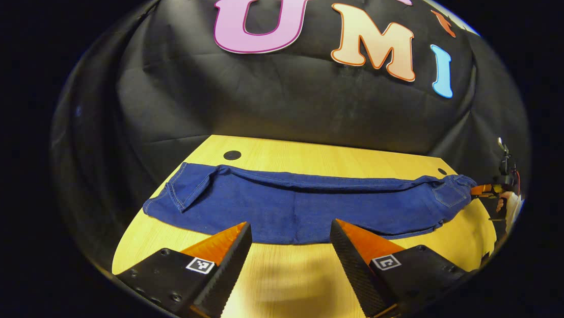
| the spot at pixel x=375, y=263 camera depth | 5.9 cm |
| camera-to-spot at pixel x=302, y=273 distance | 17.8 cm |
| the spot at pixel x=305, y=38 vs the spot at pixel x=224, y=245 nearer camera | the spot at pixel x=224, y=245 |
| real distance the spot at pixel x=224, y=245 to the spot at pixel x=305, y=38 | 42.3 cm |
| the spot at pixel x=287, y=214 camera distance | 27.2 cm |
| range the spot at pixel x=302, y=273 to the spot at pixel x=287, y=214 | 12.2 cm |
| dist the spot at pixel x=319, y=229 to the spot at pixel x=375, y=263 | 19.6 cm |
